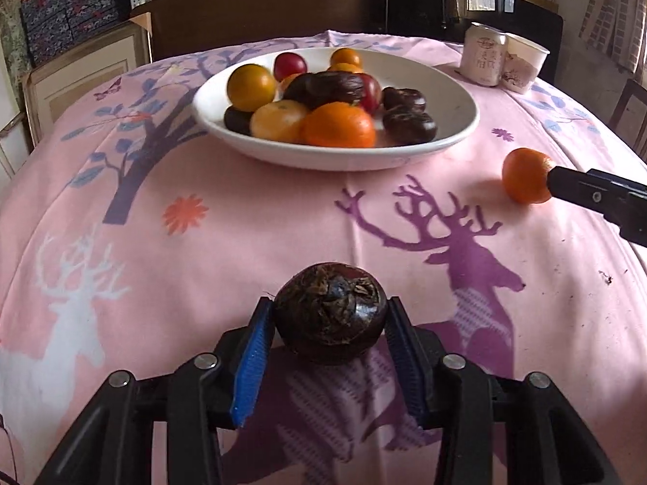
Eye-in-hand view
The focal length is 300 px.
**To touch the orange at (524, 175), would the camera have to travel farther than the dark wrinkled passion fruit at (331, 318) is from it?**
yes

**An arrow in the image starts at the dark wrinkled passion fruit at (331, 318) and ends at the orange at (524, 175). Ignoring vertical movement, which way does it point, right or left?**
right

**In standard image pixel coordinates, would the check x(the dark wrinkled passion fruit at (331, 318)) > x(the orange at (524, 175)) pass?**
no

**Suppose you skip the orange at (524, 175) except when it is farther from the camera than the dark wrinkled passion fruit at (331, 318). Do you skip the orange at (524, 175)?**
no

